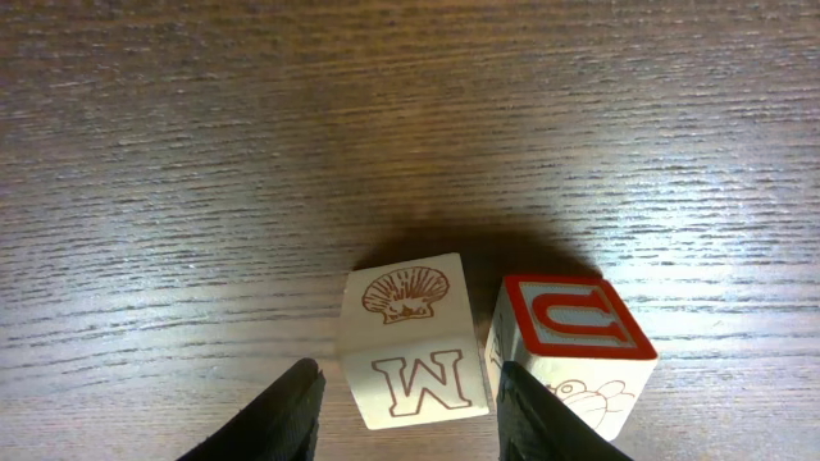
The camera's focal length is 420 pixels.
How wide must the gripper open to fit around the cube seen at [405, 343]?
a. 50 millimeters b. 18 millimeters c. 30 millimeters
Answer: c
